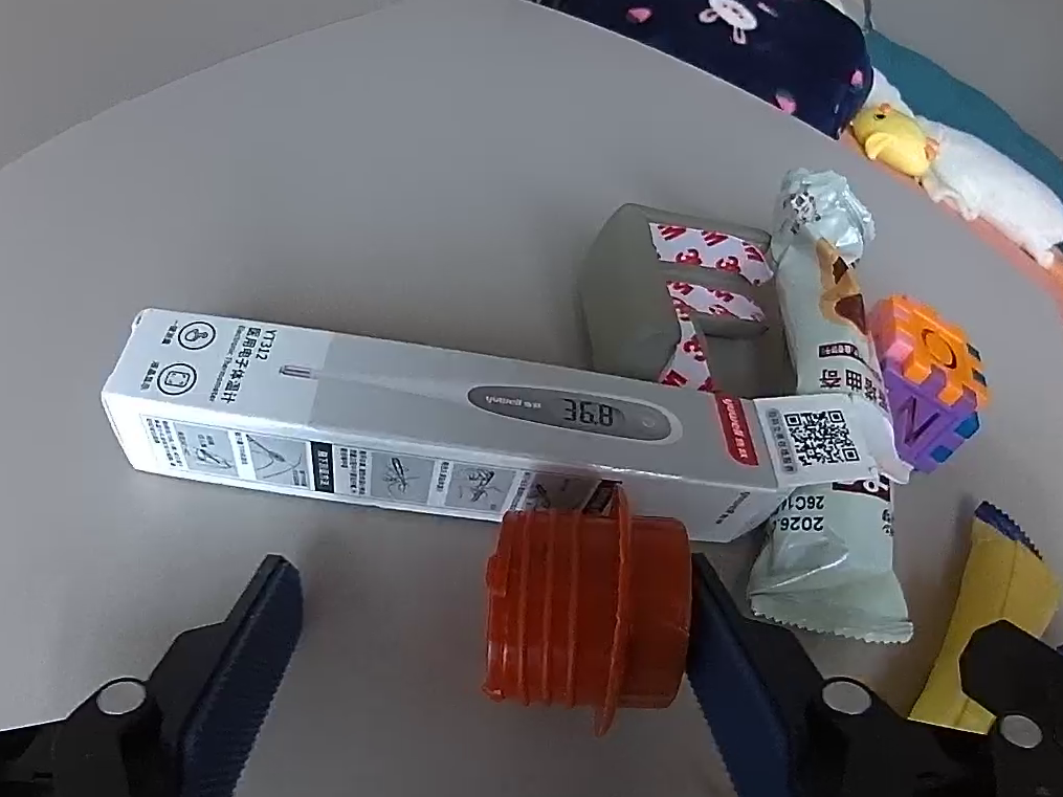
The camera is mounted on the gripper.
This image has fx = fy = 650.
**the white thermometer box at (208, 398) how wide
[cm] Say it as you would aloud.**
Three centimetres.

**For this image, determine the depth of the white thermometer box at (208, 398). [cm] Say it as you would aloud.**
Eleven centimetres.

